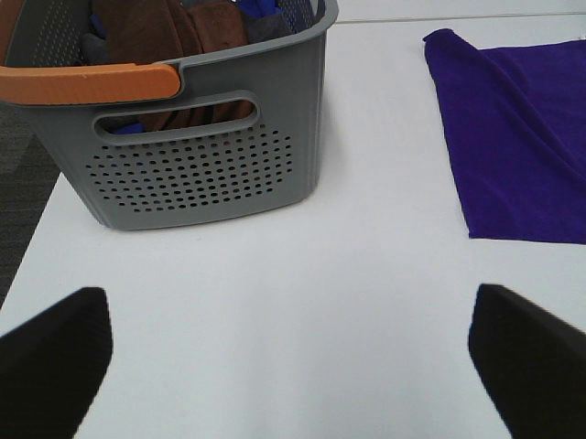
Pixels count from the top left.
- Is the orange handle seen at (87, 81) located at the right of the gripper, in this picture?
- nope
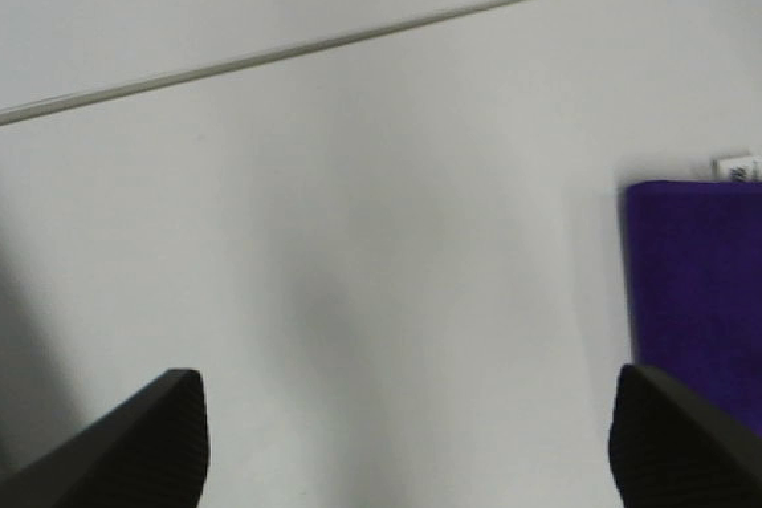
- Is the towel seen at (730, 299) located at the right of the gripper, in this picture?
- yep
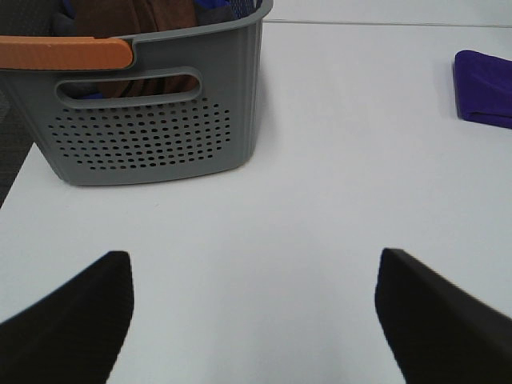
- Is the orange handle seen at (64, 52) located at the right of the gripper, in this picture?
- nope
